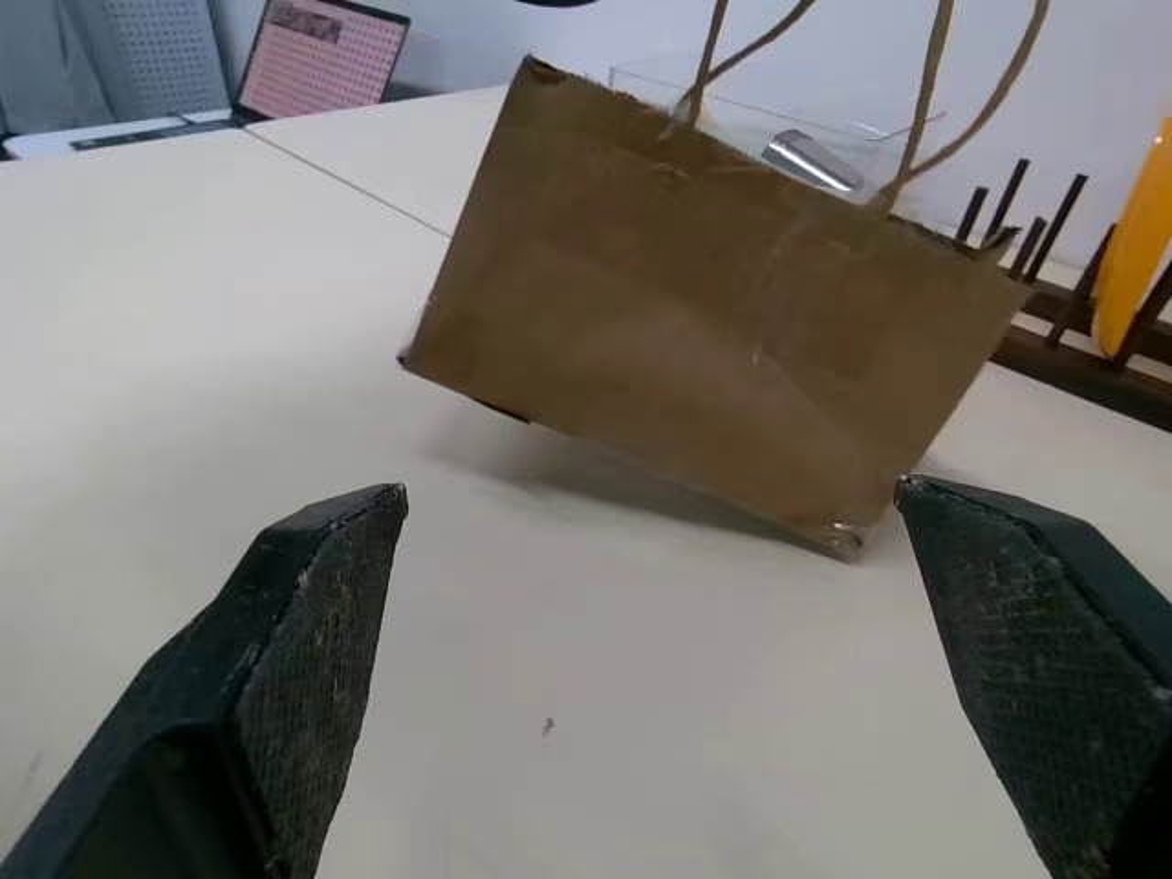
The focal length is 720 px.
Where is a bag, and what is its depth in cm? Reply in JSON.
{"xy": [661, 301], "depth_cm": 26.4}
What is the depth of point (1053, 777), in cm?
6.9
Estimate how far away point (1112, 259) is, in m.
0.408
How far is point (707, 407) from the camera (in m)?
0.280
